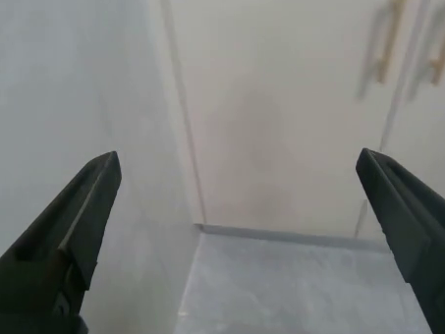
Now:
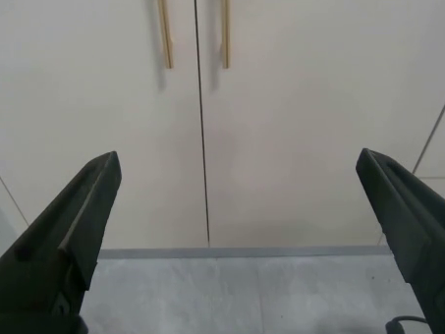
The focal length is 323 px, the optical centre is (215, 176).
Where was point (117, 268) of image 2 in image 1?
[258, 249]
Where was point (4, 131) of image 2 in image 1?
[215, 127]
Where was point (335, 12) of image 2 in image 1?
out of view
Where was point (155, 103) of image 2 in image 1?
[351, 111]
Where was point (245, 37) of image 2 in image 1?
out of view
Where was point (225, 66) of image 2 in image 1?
[434, 82]
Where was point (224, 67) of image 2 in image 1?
[432, 82]
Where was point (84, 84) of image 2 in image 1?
[296, 93]
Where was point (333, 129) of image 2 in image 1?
out of view
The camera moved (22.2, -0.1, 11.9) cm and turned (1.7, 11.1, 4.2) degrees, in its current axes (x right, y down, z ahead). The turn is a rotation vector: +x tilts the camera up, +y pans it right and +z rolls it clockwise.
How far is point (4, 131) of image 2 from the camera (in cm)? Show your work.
Same point in image 1: (215, 127)
Lens distortion: small
With the camera's turn undone = (215, 127) rotated by (-1.7, -11.1, -4.2) degrees = (148, 138)
Disparity in x = 148 - 4 = 144 px
Pixels from centre = 148 - 215 = -67 px
Depth = (focal length · move right - pixels from centre · move ahead) / disparity = (323 · 22.2 - (-67) · 11.9) / 144 = (7170.6 - (-797.3)) / 144 = 7967.9 / 144 = 55.3 cm
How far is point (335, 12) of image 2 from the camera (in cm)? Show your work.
Same point in image 1: out of view, so can't triangulate
Estimated depth ≈ 43.4 cm
